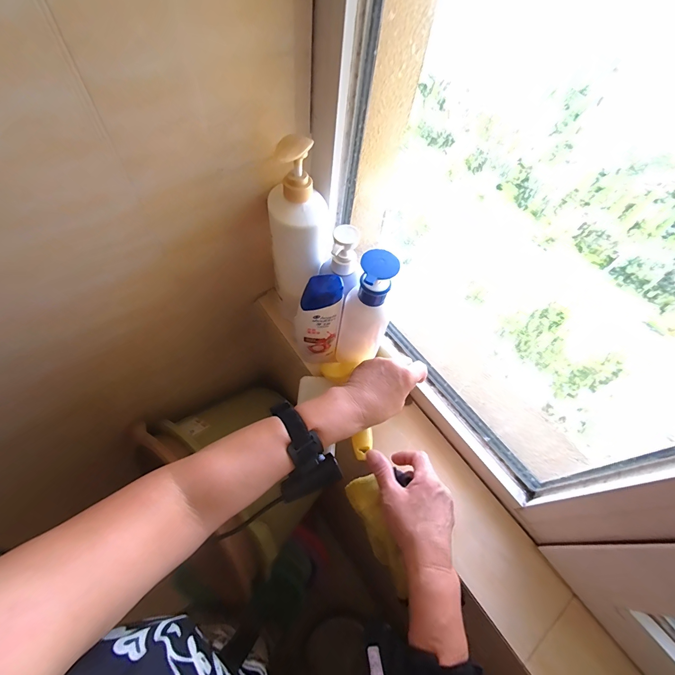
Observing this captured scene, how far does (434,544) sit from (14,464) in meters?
0.61

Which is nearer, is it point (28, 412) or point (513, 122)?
point (28, 412)

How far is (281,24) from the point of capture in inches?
13.49

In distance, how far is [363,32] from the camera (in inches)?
12.57

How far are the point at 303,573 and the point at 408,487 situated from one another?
0.83m

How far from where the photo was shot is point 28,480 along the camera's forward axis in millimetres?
537

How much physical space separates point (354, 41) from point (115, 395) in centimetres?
59.3

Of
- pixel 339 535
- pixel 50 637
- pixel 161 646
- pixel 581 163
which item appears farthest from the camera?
pixel 339 535

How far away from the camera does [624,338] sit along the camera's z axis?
502 millimetres

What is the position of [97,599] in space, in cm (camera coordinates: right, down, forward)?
(-15.7, 17.1, 21.8)

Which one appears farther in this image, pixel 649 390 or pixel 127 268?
pixel 649 390

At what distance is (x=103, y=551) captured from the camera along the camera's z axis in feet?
0.76

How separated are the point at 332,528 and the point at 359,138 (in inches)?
44.34

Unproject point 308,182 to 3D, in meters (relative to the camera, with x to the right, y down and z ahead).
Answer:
(-0.034, -0.183, 0.394)

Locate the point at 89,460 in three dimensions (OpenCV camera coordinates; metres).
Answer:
(-0.453, 0.224, 0.610)

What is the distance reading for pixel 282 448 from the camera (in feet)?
1.13

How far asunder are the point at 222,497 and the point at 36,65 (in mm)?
377

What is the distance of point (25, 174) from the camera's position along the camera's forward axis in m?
0.29

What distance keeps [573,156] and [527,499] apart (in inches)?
20.30

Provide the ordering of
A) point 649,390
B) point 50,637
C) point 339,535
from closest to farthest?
point 50,637 → point 649,390 → point 339,535

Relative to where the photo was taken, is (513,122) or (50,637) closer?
(50,637)

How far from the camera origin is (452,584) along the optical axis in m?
0.33

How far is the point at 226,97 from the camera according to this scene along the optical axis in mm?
359
